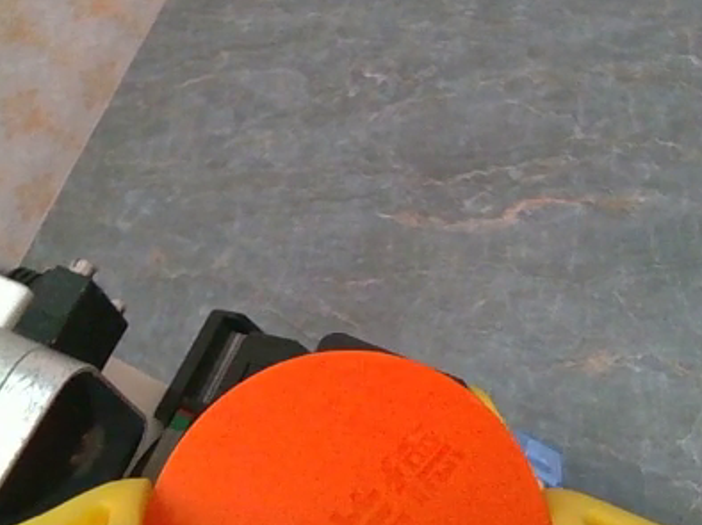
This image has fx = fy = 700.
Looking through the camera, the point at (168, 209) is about 621 mm away.
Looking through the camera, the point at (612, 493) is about 382 mm away.
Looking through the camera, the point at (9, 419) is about 110 mm away.
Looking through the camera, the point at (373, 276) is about 497 mm away.
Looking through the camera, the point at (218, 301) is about 561 mm away.
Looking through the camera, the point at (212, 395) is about 178 mm away.
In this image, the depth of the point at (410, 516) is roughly 77 mm.
